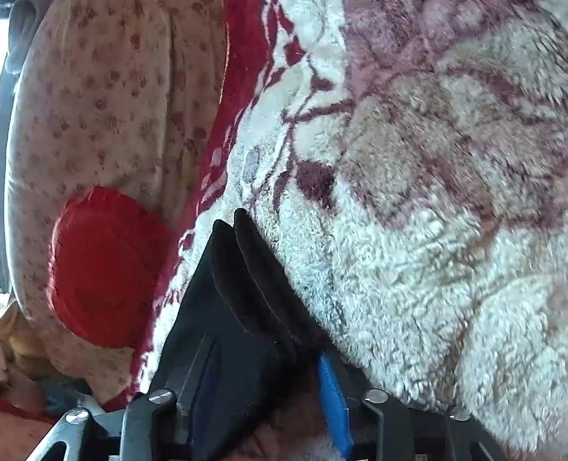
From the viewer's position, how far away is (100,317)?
51.7cm

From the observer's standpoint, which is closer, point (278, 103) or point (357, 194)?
point (357, 194)

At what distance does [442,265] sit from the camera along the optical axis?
75 mm

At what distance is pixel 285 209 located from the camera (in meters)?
0.149

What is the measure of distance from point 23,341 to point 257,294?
165.0cm

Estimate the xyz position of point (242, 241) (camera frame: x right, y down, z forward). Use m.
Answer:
(-0.024, 0.006, 0.166)

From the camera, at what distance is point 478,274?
6.6 cm

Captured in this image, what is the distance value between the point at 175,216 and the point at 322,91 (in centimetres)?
45.2

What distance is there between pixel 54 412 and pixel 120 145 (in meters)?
1.240

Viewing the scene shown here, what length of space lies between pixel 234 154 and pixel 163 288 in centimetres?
23.9

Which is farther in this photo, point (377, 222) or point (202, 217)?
point (202, 217)

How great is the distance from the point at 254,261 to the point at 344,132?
0.080 meters

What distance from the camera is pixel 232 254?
0.170 metres

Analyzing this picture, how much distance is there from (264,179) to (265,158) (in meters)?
0.017

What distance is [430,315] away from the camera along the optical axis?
0.245ft

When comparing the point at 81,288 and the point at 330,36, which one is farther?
the point at 81,288

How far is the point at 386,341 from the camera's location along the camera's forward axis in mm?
85

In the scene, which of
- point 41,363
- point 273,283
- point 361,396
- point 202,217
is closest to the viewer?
point 361,396

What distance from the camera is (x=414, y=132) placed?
0.093 m

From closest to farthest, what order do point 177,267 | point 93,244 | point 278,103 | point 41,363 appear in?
1. point 278,103
2. point 177,267
3. point 93,244
4. point 41,363

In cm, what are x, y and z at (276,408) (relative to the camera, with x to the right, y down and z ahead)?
(-0.3, 10.4, 14.5)

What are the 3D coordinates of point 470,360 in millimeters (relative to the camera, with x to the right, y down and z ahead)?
(53, 34, 62)

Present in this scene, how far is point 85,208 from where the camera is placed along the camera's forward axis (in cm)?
45.2
